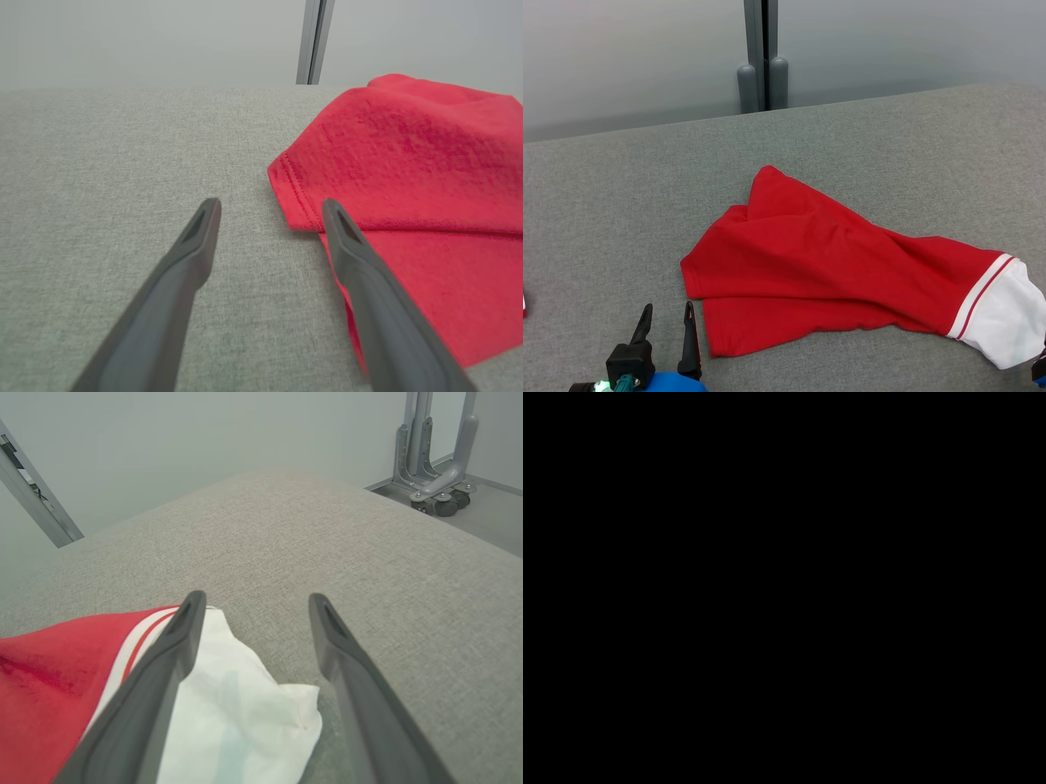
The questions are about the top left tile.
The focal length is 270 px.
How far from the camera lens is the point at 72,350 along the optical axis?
11.8cm

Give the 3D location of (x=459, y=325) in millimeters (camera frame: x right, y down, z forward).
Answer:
(91, 60, 115)

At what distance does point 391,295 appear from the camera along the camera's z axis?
64 millimetres

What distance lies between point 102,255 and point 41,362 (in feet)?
0.171

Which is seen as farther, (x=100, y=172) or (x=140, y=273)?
(x=100, y=172)

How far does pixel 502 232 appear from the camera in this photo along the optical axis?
0.137m

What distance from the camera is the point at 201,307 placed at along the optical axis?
0.131m

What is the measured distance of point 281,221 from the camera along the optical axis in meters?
0.166

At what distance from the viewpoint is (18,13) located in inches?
20.23

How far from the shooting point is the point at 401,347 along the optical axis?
55 mm

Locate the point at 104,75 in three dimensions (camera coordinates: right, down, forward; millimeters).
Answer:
(-355, -273, 606)

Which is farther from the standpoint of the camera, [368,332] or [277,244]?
[277,244]

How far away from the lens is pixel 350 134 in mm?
155

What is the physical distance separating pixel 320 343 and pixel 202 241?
0.261ft

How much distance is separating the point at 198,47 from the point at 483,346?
0.654 metres

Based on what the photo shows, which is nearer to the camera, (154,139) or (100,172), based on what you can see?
(100,172)

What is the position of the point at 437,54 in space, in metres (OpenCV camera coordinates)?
(0.442, -0.359, 0.620)

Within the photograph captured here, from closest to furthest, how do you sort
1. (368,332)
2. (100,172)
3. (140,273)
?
(368,332) → (140,273) → (100,172)

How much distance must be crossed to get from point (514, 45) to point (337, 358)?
2.973ft

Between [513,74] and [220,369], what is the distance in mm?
978

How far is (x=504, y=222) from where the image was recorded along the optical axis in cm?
13.2

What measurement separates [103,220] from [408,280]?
17.6 cm

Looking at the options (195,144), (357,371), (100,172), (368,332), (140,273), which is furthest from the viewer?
(195,144)
